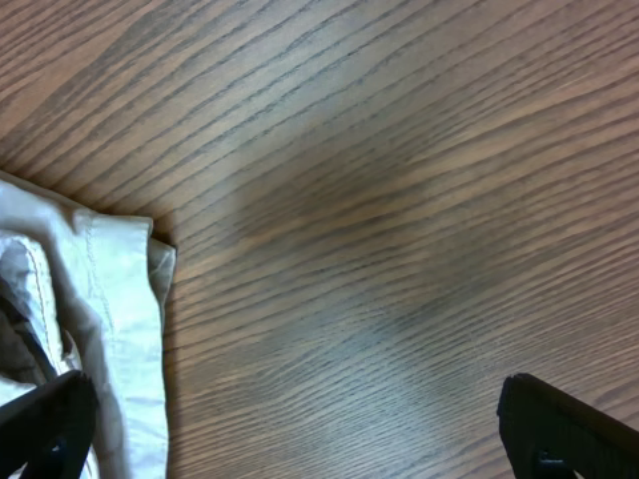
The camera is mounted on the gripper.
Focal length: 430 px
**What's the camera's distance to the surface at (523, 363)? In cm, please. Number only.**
24.3

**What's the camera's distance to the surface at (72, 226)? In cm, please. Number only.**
21.9

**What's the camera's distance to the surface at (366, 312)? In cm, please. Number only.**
23.7

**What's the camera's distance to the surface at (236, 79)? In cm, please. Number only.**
20.9

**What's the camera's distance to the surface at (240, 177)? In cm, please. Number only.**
22.0

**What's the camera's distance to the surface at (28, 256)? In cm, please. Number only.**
20.2

